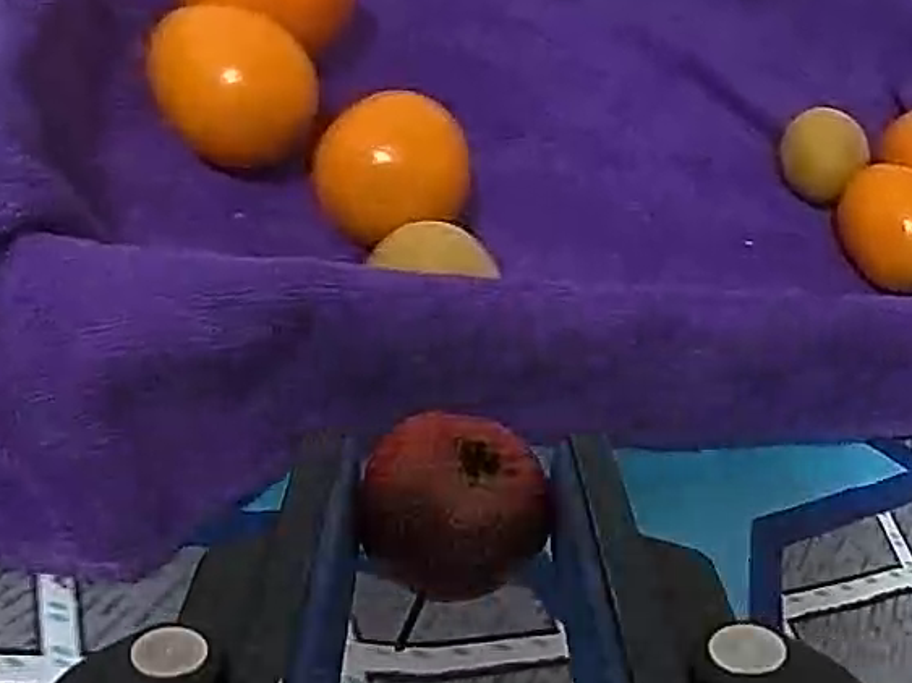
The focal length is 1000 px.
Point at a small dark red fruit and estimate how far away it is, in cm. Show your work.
Location: (452, 502)
Opposite edges: (436, 599), (472, 418)
Span in the image = √((472 - 436)² + (599 - 418)²) = 185 px
Real span ≈ 2.2 cm
Distance = focal length · real span / span in the image = 1000 · 2.2 / 185 = 11.9 cm
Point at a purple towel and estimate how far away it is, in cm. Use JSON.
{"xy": [630, 42], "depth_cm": 31.7}
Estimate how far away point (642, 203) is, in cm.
25.0
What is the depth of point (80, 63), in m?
0.195
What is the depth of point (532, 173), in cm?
24.4
